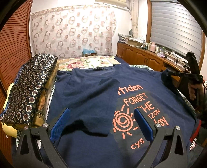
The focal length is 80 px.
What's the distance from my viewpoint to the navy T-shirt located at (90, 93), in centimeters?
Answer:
It's about 21.9 cm away.
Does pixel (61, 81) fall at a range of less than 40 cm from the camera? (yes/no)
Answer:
yes
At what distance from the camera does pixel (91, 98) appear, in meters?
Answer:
0.209 m.
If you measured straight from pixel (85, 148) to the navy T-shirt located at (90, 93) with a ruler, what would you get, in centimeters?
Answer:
It comes to 14.3 cm.
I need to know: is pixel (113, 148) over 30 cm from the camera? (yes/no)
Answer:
no
